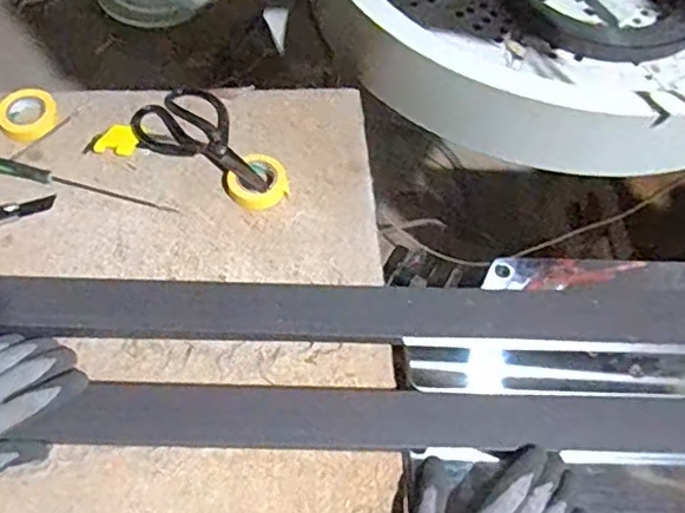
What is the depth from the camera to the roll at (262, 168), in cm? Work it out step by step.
Edge pixels: (225, 183), (289, 183)
Actual size parallel to the image plane ≈ 6.9 cm
Size in pixels = 289 - 225 = 64 px
Focal length ≈ 680 px
Distance from the camera = focal length · actual size / size in pixels = 680 · 6.9 / 64 = 73.3 cm
